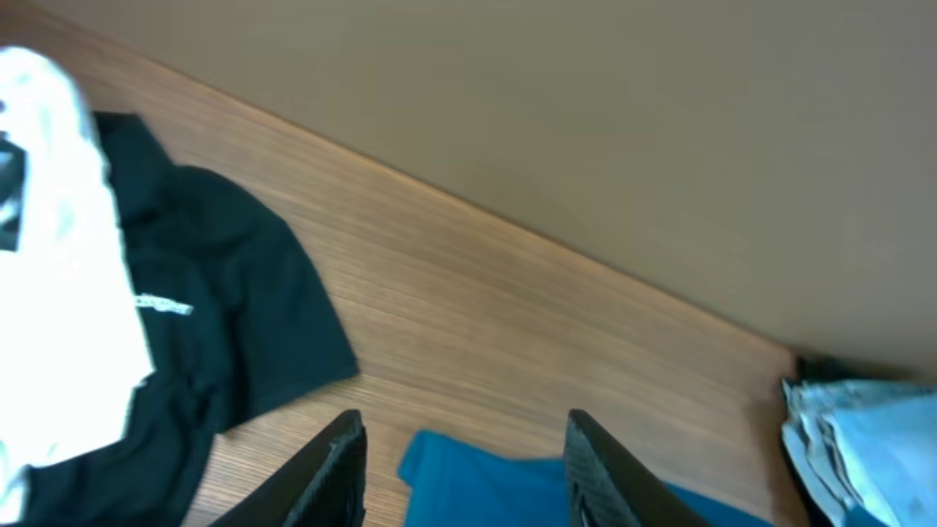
If the image centre were the origin and the x-axis pointed left, would the white garment at (76, 365)'s x value be negative or positive? Answer: positive
Which side of the white garment at (76, 365) do I nudge, right or left, so it ends up farther from the middle of the image? Answer: right
